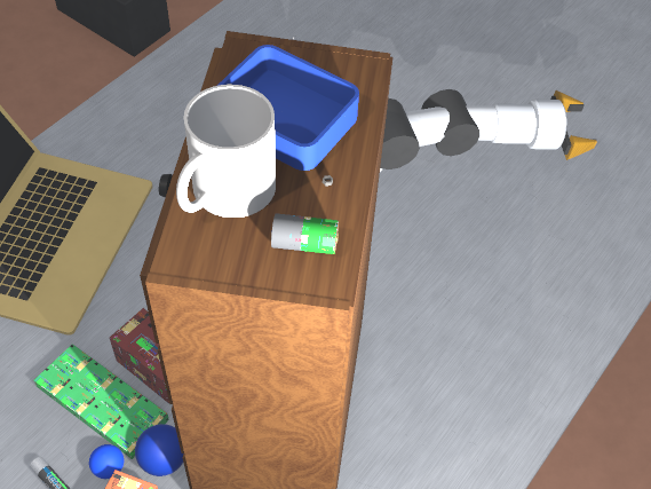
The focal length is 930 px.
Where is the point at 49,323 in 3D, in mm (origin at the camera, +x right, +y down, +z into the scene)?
(-440, 126, 1509)

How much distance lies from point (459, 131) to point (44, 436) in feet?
2.55

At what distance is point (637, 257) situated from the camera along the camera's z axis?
1636mm

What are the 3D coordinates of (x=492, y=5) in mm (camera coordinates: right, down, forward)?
(368, -528, 2031)

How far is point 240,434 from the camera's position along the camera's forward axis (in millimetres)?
1120

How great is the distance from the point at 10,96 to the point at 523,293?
5.843 feet

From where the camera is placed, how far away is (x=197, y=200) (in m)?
0.90

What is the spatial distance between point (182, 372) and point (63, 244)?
0.67 m

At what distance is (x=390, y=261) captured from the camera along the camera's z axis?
63.55 inches

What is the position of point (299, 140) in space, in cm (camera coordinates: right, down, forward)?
(-2.8, -11.0, 98.3)

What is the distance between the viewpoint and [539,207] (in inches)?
66.76

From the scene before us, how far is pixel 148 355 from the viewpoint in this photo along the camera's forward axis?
1.41 m

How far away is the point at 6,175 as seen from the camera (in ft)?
5.42

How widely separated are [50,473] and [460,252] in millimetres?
757

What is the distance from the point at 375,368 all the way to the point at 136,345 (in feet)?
1.23

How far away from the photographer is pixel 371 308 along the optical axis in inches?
61.26

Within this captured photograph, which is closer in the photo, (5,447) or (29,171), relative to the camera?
(5,447)

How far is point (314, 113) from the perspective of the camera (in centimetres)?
100.7

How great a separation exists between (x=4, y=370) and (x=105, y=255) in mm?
248
